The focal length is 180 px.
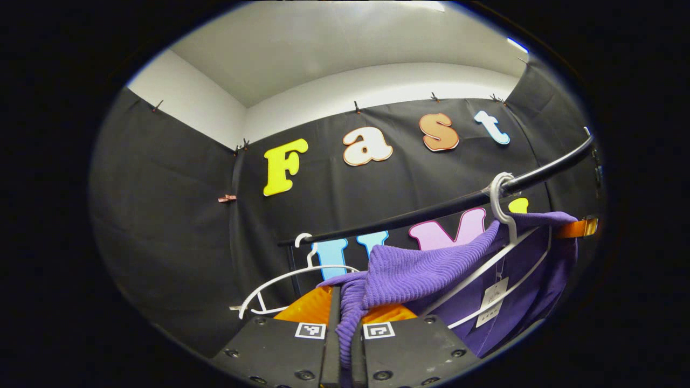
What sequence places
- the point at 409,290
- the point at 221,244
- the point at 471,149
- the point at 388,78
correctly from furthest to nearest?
the point at 388,78 > the point at 221,244 > the point at 471,149 > the point at 409,290

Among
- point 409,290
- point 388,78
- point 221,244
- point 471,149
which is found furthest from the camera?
point 388,78

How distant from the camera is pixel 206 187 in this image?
2.476ft

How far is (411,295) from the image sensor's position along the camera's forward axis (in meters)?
0.084

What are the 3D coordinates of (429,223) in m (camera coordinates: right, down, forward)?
(0.324, 0.116, 0.599)

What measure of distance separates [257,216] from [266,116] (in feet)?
5.321

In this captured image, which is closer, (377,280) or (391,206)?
(377,280)

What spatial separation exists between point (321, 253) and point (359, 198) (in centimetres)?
31.1

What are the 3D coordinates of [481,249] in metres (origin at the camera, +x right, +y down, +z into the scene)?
(0.102, 0.045, 0.094)

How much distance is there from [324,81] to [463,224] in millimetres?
2173

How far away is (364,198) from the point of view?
0.713 metres

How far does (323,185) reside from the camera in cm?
78.1

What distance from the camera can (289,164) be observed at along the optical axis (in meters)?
0.869

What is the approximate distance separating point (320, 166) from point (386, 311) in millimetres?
791

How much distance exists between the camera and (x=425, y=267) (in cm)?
10.6

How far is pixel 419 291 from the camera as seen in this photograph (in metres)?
0.085

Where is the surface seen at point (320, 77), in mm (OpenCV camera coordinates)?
(-314, -1735, 1701)

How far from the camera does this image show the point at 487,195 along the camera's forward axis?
14.0cm

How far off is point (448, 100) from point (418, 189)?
720 millimetres

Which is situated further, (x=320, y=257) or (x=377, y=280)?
(x=320, y=257)

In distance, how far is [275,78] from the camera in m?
1.574

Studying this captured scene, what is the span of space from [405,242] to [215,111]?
226.6 centimetres
